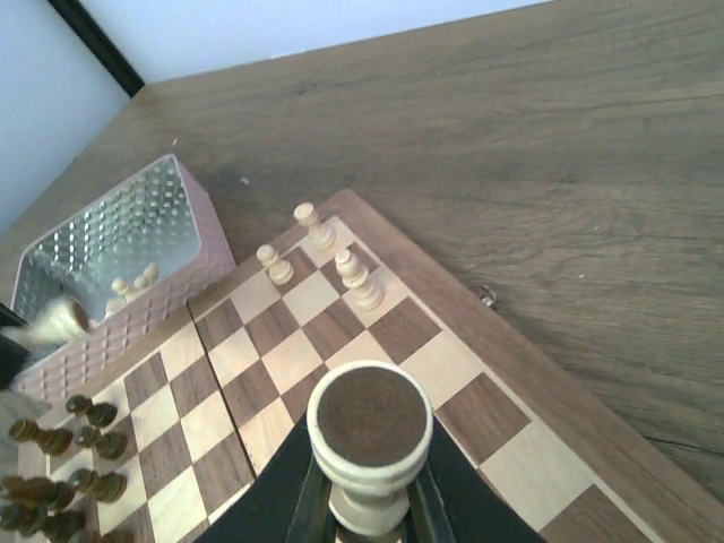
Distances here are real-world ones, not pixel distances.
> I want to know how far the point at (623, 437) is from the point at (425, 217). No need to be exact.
7 inches
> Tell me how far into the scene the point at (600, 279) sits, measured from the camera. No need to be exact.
9 inches
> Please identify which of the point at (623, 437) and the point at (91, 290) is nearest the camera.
the point at (623, 437)
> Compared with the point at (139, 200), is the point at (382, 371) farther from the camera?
no
